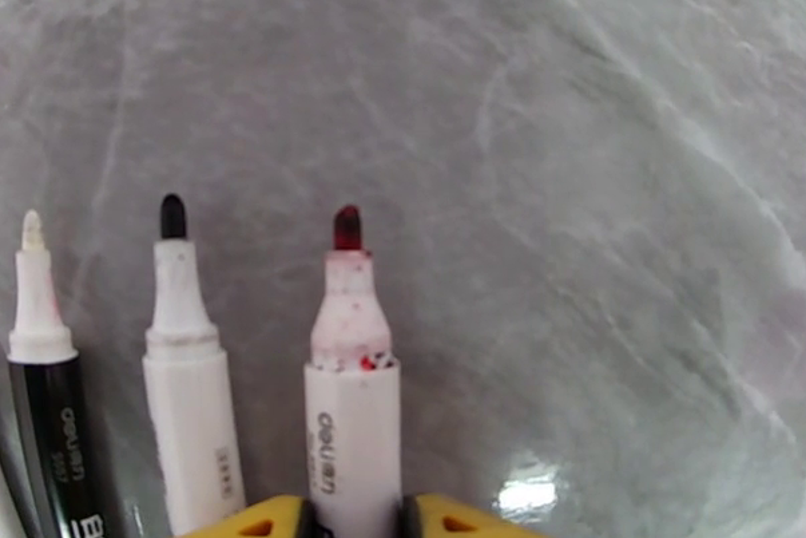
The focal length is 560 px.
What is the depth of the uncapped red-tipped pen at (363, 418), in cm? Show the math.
True size ≈ 1.5 cm
Edge pixels: (305, 420), (400, 417)
Apparent size = sqrt((400 - 305)^2 + (420 - 417)^2) = 95 px
Distance = focal length * true size / apparent size = 560 * 1.5 / 95 = 8.8 cm
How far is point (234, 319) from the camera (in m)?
0.098
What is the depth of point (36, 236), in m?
0.090
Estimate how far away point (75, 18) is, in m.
0.096
